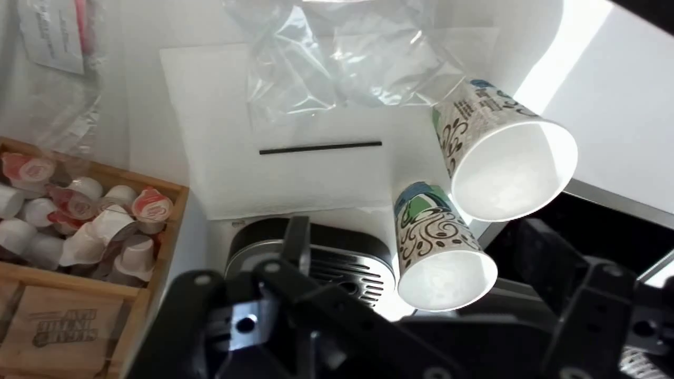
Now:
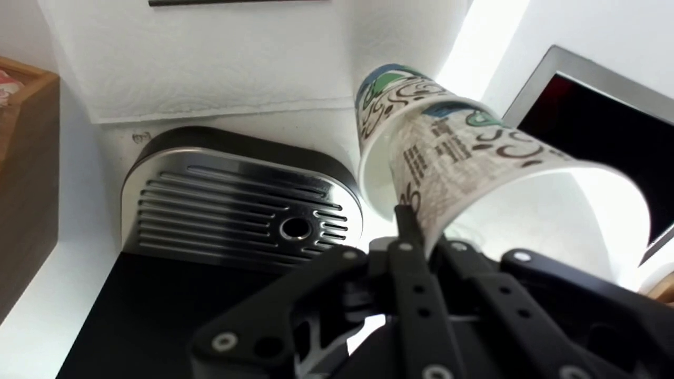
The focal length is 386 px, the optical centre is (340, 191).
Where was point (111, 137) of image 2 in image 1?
[217, 224]
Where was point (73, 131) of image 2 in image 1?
[192, 221]
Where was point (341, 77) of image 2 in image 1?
[384, 188]
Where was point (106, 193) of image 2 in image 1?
[206, 259]
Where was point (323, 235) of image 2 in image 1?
[365, 292]
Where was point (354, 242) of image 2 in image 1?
[387, 297]
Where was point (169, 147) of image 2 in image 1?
[261, 239]
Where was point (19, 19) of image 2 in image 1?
[170, 159]
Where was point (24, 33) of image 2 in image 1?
[171, 166]
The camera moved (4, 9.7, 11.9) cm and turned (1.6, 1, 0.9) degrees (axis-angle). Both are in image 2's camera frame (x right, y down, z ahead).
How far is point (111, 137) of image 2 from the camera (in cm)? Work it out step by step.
In image 1: (217, 224)
Lens distortion: small
Corrected for the turn = (217, 224) rotated by (-1.6, -1, -0.9) degrees = (210, 237)
Shift in y = 237 - 137 = 100 px
Pixels from centre = 237 - 191 = 46 px
Depth = (focal length · move down - pixels from centre · move ahead) / shift = (386 · 9.7 - 46 · 11.9) / 100 = (3744.2 - 547.4) / 100 = 3196.8 / 100 = 32.0 cm
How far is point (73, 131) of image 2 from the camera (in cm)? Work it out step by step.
In image 1: (192, 221)
Lens distortion: small
Corrected for the turn = (192, 221) rotated by (-1.6, -1, -0.9) degrees = (184, 235)
Shift in x = 184 - 73 = 111 px
Pixels from centre = 184 - 340 = -156 px
Depth = (focal length · move right - pixels from centre · move ahead) / shift = (386 · 4 - (-156) · 11.9) / 111 = (1544 - (-1856.4)) / 111 = 3400.4 / 111 = 30.6 cm
